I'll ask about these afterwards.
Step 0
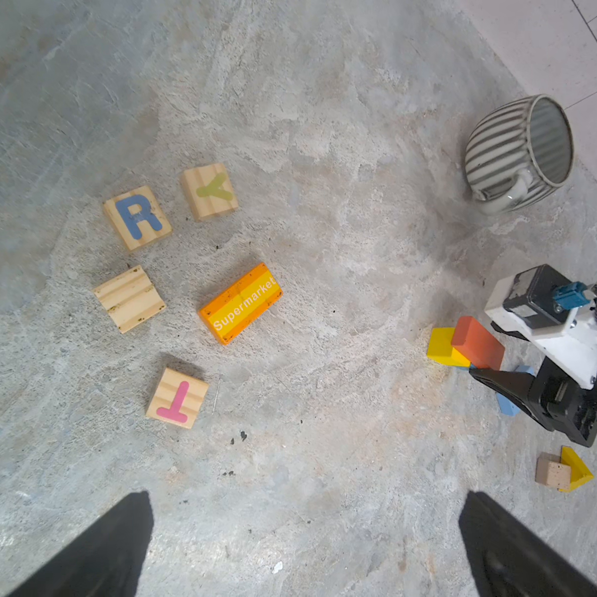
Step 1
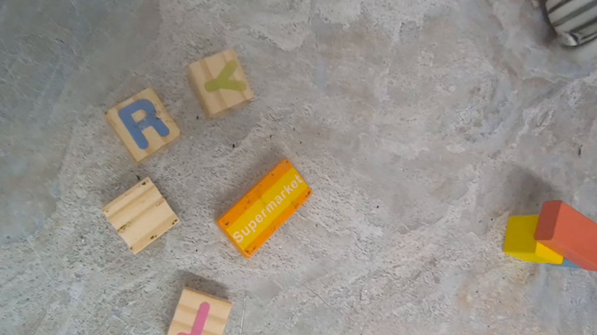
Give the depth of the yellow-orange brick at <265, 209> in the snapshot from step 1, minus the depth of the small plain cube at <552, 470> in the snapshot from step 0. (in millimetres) -199 millimeters.
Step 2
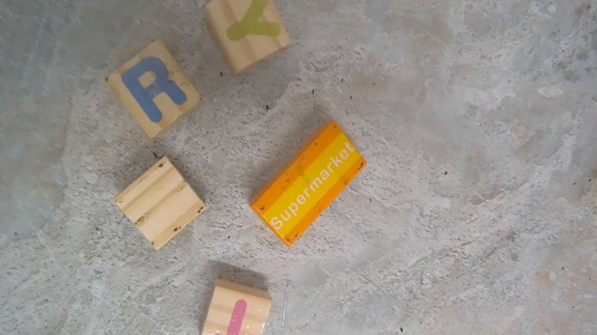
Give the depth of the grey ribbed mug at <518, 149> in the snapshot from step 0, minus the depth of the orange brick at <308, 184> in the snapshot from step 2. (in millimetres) 128 millimeters.
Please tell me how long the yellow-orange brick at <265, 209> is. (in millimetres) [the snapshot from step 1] About 58 millimeters.
